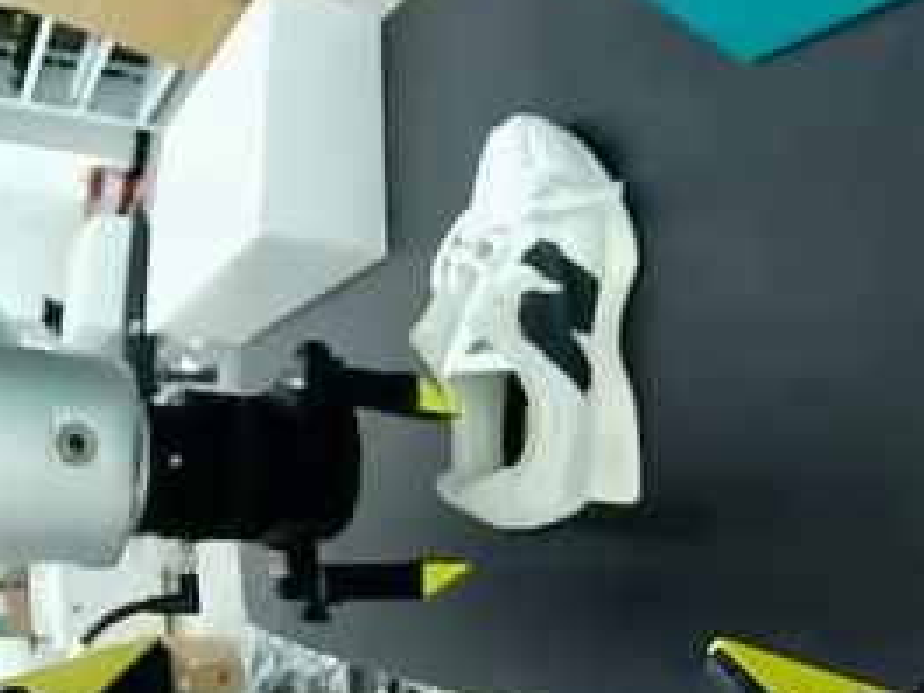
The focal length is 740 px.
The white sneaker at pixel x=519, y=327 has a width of 13 centimetres.
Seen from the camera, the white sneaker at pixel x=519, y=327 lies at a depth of 44 centimetres.
